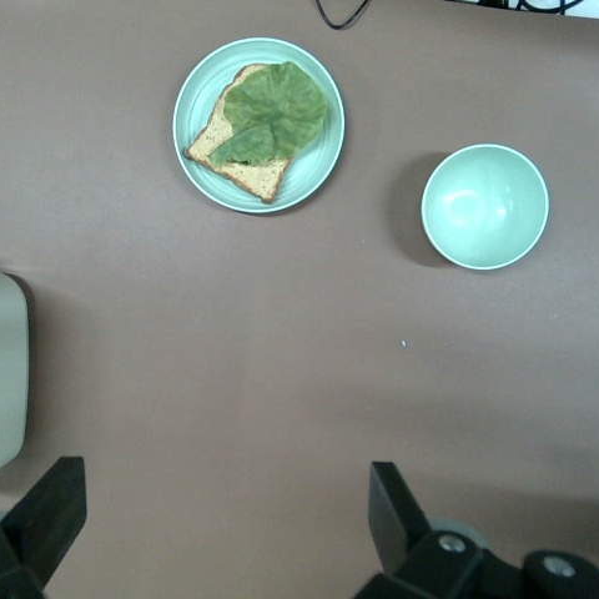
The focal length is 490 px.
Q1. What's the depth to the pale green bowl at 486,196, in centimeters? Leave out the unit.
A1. 55.4

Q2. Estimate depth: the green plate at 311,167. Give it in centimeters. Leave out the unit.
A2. 56.9

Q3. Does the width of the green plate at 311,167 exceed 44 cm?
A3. no

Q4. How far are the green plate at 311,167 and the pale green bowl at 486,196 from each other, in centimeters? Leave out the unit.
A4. 20.4

